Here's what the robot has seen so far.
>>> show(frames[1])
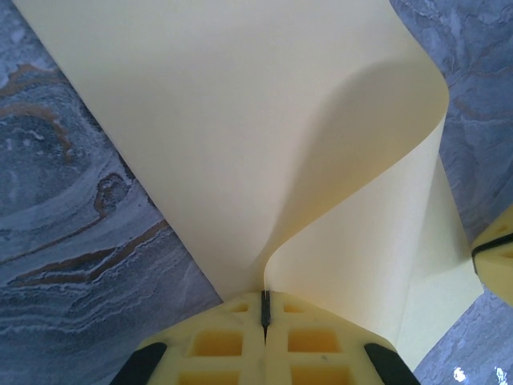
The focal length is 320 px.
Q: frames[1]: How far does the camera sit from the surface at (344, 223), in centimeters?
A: approx. 9.9 cm
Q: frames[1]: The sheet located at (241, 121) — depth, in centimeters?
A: approx. 8.5 cm
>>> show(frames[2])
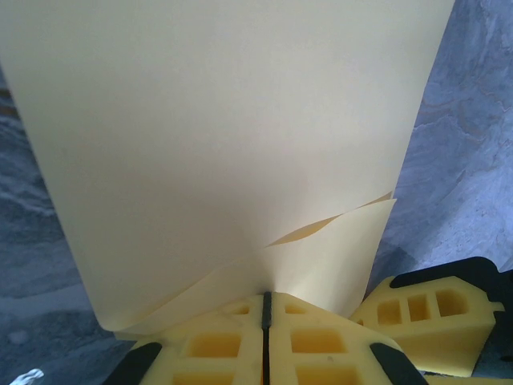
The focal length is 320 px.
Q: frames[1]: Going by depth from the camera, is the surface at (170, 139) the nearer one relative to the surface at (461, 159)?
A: yes
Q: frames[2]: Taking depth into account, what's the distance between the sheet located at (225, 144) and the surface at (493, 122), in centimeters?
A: approx. 16.2 cm
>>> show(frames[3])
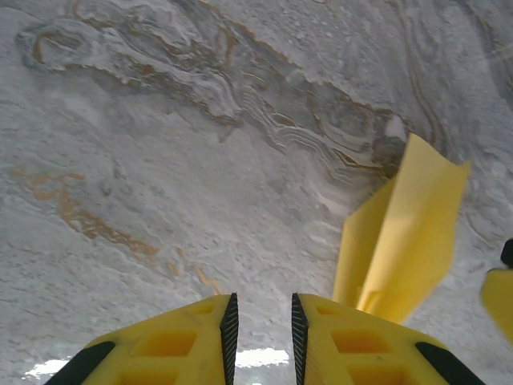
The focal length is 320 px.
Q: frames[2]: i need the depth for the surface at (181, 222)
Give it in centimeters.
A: approx. 6.4 cm
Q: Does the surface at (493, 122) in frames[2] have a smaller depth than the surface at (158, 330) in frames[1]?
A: no
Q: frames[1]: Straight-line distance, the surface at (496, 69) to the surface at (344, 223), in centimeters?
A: approx. 9.6 cm
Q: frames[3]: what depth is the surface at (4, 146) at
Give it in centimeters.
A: approx. 13.3 cm
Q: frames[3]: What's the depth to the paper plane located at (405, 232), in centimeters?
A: approx. 20.4 cm
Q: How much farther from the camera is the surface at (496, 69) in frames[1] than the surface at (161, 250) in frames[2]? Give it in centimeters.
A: 6.3 cm
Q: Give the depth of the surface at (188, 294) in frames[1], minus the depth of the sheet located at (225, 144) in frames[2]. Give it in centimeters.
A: 2.3 cm
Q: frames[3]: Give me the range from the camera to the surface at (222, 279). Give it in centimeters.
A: approx. 17.4 cm
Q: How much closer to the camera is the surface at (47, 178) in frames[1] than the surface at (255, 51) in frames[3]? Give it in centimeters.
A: 11.4 cm
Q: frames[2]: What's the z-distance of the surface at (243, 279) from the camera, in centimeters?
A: approx. 8.2 cm
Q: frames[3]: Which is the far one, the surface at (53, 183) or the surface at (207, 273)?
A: the surface at (207, 273)
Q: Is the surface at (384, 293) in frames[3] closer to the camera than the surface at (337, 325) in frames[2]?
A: no
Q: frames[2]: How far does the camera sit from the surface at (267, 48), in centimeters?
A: approx. 6.1 cm
